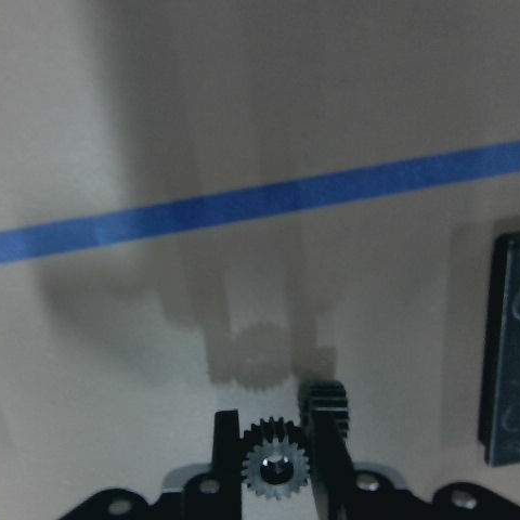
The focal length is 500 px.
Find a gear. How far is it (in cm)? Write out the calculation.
Pixel: (276, 460)
Opposite edges: (274, 496), (277, 419)
Apparent size = √((277 − 274)² + (496 − 419)²) = 77 px
Physical size ≈ 2.3 cm
Distance = focal length × physical size / apparent size = 500 × 2.3 / 77 = 14.9 cm
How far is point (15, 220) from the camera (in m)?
0.146
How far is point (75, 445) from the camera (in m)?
0.176
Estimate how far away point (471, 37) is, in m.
0.139
